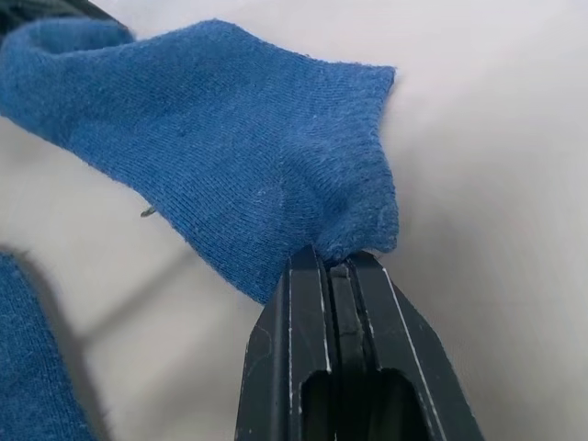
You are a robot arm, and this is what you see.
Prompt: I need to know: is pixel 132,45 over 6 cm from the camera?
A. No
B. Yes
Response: B

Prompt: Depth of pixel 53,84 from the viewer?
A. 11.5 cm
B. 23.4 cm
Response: A

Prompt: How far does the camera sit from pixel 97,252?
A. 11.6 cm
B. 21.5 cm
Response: A

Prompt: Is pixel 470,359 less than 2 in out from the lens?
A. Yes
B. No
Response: B

